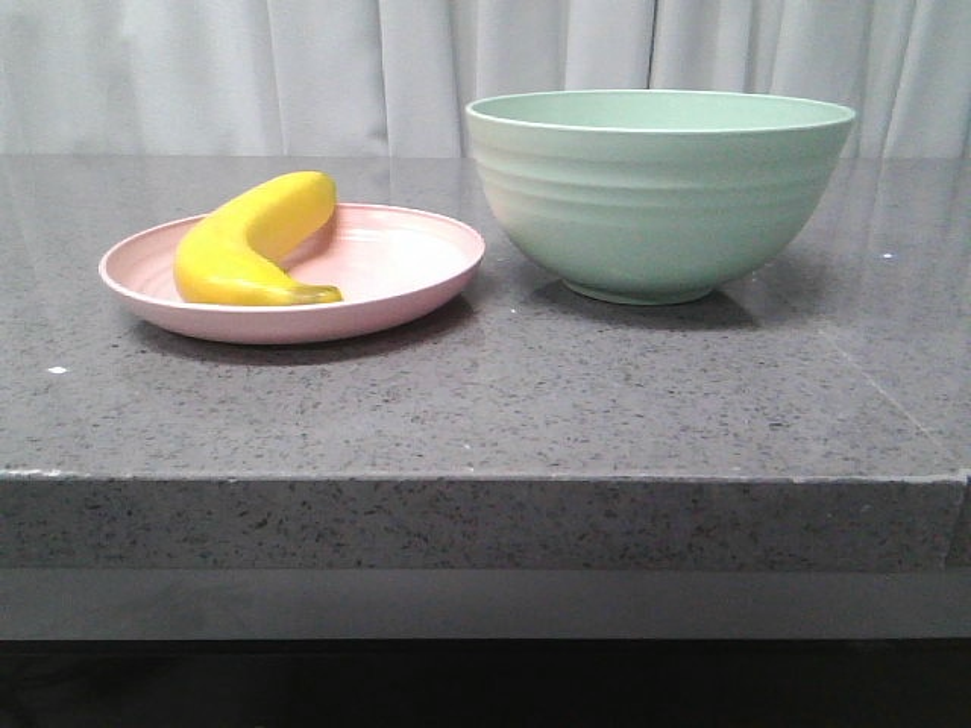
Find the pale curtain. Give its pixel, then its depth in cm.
(79, 78), 80.5 cm
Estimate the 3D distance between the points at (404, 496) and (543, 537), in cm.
5.1
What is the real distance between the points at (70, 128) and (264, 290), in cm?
66.5
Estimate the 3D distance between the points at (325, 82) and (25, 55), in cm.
31.9
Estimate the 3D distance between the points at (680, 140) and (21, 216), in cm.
84.6
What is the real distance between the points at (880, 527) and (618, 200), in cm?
16.5
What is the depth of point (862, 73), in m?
0.83
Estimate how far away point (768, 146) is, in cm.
31.5
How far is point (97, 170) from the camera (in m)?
0.84
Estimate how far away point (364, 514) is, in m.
0.26
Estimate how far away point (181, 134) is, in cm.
83.6
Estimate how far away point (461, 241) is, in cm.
44.4
